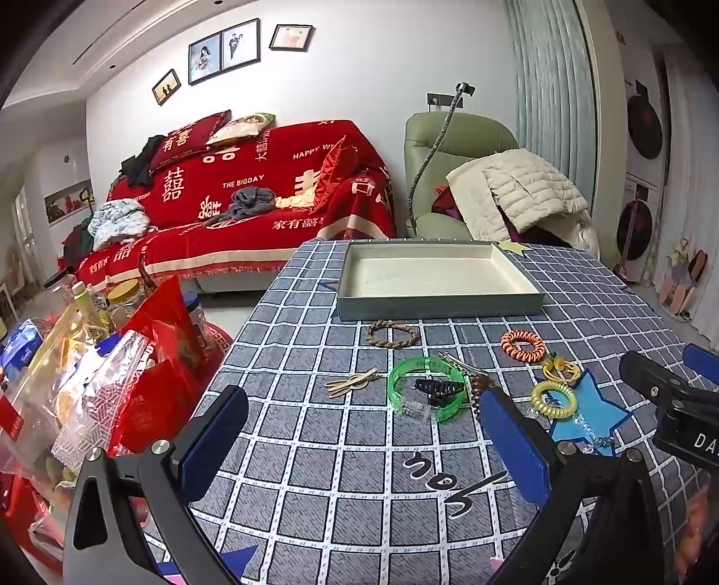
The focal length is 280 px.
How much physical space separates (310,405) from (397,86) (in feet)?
6.627

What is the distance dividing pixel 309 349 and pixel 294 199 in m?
1.367

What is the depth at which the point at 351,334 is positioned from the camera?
0.335 metres

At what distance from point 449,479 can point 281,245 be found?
3.692 ft

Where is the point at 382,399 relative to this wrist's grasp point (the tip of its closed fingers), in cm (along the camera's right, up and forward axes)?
(1.8, -5.1, 11.9)

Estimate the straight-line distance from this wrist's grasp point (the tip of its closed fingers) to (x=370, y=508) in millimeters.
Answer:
112

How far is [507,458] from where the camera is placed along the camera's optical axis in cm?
7.5

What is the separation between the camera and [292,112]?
5.136 feet

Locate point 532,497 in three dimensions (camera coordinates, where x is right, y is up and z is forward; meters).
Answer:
(0.049, -0.055, 0.055)

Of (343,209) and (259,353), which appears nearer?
(259,353)

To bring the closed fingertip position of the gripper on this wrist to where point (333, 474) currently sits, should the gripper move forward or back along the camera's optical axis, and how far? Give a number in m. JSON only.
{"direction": "forward", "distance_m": 0.055}

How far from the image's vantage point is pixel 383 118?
5.120ft

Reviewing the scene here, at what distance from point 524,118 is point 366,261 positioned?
1826 millimetres

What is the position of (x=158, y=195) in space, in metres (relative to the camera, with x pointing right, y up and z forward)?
(-1.577, 0.864, 1.587)

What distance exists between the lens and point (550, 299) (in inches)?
14.95

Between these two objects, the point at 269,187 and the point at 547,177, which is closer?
the point at 547,177

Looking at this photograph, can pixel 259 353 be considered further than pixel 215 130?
No

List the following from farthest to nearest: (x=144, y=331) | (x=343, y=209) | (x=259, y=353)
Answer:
(x=343, y=209), (x=144, y=331), (x=259, y=353)

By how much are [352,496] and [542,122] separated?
1942 mm

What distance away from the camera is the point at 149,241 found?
4.112ft

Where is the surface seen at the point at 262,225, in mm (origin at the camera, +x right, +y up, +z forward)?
(-462, 379, 1176)

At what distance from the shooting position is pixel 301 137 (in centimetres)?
147.3

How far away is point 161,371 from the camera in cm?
29.0

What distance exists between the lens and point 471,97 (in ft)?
4.680

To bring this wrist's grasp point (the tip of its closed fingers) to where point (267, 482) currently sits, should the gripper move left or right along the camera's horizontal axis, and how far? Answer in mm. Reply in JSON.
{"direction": "left", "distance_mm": 75}

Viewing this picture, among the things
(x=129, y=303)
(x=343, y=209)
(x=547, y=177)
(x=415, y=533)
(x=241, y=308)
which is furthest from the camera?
(x=241, y=308)

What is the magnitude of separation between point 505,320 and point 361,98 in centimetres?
186.1
